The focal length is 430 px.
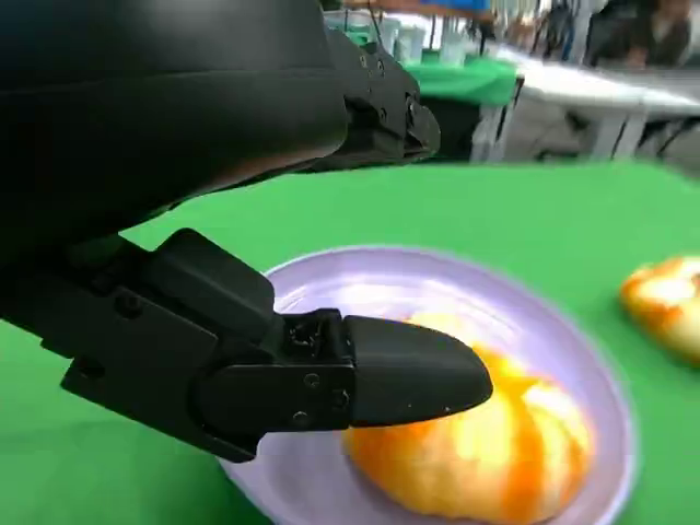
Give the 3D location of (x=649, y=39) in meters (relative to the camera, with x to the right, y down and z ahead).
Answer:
(1.602, -1.232, 2.326)

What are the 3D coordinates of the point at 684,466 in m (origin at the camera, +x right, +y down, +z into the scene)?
(0.148, 0.092, 0.193)

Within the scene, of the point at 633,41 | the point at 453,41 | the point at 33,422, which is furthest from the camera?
the point at 633,41

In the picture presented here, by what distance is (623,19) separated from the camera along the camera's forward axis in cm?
252.5

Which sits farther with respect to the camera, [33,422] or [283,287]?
[283,287]

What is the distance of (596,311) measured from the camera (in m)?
0.298

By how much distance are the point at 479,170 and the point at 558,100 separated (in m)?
0.557

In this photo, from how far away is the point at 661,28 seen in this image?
7.463 feet

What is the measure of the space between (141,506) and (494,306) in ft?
0.693

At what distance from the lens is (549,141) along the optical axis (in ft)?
10.093

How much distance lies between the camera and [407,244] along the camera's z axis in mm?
365

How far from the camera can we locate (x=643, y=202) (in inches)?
19.32

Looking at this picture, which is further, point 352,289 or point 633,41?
point 633,41

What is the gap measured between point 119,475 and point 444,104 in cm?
82.8

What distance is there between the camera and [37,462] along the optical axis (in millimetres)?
173

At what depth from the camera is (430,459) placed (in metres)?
0.140

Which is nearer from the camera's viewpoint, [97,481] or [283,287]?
[97,481]

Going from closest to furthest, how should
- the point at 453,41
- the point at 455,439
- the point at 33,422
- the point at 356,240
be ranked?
1. the point at 455,439
2. the point at 33,422
3. the point at 356,240
4. the point at 453,41

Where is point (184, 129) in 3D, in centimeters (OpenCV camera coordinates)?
(-2.4, -1.9, 6.1)

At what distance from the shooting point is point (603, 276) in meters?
0.341

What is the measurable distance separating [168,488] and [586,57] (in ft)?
10.744

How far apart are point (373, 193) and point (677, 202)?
1.180ft

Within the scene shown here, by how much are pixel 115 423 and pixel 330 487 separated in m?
0.102
